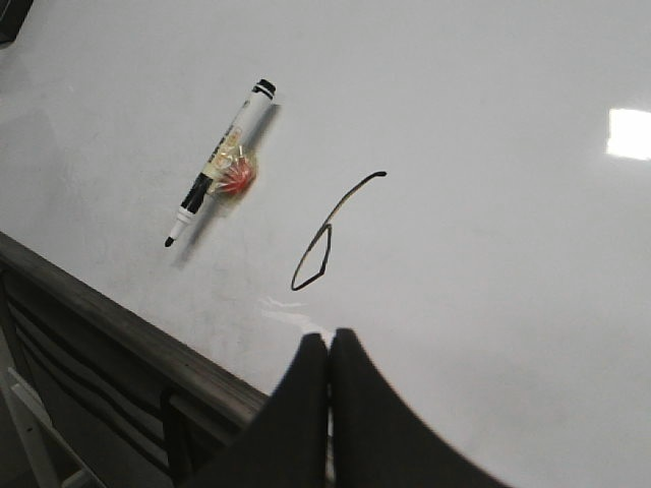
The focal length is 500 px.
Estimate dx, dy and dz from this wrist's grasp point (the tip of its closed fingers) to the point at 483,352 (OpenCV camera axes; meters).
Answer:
(0.074, 0.026, 0.125)

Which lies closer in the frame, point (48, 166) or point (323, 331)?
point (323, 331)

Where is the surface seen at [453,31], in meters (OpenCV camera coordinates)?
(0.076, -0.125, 0.310)

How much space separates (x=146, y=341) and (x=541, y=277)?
0.270m

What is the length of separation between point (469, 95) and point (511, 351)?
0.146 m

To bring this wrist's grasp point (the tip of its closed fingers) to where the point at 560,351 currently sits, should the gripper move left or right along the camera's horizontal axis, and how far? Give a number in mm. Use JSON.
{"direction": "right", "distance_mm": 104}

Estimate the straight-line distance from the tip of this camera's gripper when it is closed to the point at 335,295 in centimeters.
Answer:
17.9

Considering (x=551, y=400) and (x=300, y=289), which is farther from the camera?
(x=300, y=289)

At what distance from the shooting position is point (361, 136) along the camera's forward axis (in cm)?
32.3

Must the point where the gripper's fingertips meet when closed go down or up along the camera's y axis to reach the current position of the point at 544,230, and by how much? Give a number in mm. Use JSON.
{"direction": "up", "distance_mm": 33}

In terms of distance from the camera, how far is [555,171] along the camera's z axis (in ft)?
0.824

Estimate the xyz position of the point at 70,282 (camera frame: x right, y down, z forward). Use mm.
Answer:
(-227, 43, 441)

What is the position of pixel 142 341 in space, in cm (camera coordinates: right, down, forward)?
(-13.6, 7.8, 36.3)

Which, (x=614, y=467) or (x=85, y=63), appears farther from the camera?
(x=85, y=63)

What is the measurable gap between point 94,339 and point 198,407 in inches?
7.46

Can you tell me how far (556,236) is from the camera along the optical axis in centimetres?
24.1

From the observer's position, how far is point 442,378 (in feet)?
0.814

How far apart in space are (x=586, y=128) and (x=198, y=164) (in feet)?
0.919

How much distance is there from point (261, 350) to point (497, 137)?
0.187 m

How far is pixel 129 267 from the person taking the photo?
40.8 cm

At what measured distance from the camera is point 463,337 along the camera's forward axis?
0.249 metres

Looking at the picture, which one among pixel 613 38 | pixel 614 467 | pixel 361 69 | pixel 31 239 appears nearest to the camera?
pixel 614 467

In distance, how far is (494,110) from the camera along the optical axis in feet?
0.913

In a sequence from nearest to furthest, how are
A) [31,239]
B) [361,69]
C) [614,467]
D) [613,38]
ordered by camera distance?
[614,467], [613,38], [361,69], [31,239]

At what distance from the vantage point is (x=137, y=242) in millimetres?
414

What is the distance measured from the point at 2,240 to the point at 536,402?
0.536 m

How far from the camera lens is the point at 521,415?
0.228 m
